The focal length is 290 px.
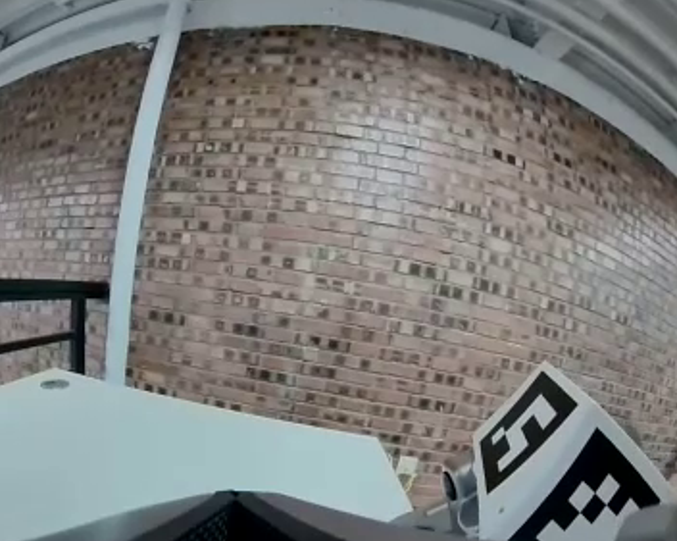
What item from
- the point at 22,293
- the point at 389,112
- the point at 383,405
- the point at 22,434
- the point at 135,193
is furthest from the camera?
the point at 389,112

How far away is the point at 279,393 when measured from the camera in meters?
1.15

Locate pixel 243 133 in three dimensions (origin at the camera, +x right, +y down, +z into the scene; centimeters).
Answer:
(-38.4, -63.0, 126.6)

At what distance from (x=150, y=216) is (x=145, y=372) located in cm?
74.6

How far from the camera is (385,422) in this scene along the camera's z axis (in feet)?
3.94

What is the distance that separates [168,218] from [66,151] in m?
0.81

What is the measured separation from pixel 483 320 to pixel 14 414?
1.58 meters

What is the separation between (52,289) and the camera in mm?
734

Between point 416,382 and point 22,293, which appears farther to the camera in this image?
point 416,382

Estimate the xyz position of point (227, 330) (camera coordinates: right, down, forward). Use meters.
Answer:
(-0.461, 0.243, 1.154)

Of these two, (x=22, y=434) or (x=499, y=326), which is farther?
(x=499, y=326)

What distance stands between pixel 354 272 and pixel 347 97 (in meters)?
0.80

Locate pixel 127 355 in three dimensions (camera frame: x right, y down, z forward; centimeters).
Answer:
(-97.0, 36.0, 107.2)

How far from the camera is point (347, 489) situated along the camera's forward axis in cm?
35.3

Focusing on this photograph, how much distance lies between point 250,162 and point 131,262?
669 millimetres

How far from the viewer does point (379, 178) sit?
4.313 ft

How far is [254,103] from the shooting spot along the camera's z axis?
129.1 cm

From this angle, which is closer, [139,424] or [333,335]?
[139,424]

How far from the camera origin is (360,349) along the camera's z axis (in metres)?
1.22

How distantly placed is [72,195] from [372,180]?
4.822ft

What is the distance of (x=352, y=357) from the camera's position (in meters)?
1.21

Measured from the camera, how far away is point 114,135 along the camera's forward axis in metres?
1.19

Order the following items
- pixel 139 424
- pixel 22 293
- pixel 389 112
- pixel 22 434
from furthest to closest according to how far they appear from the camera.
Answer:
1. pixel 389 112
2. pixel 22 293
3. pixel 139 424
4. pixel 22 434
